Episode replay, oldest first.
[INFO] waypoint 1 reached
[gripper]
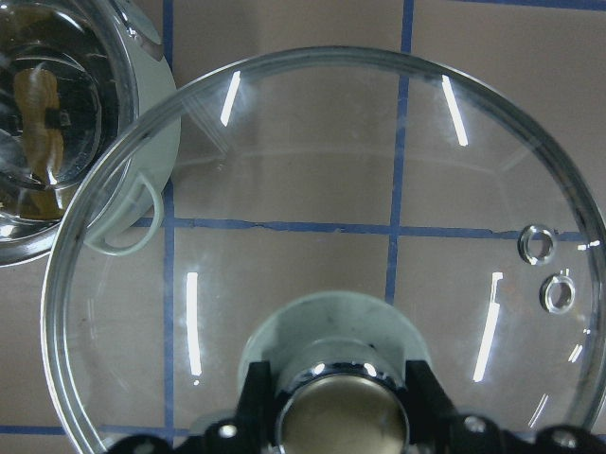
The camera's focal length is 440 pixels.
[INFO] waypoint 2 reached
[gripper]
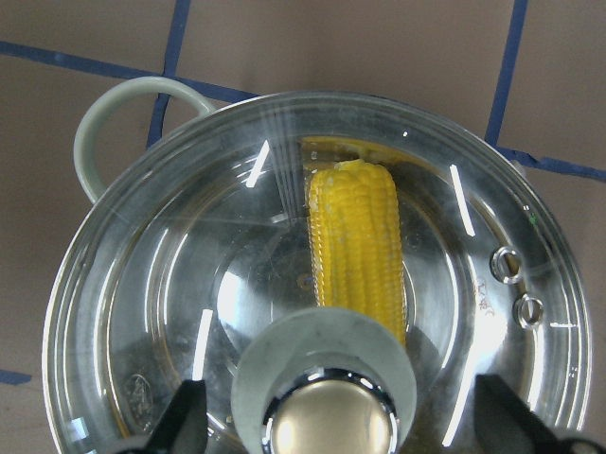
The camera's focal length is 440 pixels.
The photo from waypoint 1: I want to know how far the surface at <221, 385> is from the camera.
Somewhere near 45.9 cm.
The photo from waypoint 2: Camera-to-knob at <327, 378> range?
Somewhere near 13.4 cm.
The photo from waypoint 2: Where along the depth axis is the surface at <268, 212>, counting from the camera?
Approximately 26.7 cm.
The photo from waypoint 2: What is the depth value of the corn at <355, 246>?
The depth is 23.1 cm.
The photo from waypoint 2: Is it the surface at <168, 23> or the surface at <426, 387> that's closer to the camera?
Going with the surface at <426, 387>.
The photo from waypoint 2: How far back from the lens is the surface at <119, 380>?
It's roughly 21.6 cm from the lens.
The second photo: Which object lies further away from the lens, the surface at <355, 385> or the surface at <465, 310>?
The surface at <465, 310> is further away.
